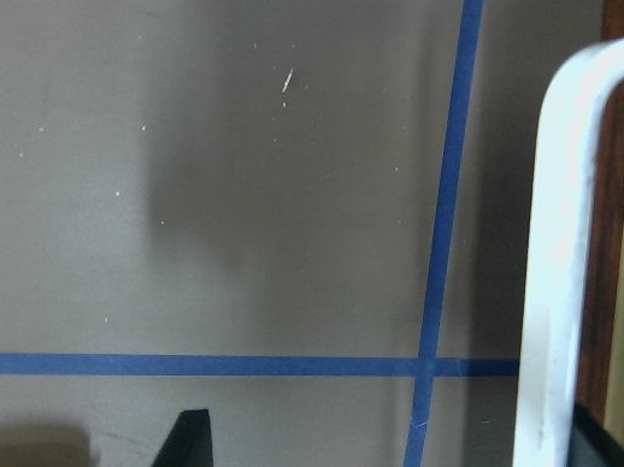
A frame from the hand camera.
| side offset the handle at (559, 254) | Right by 39 mm |
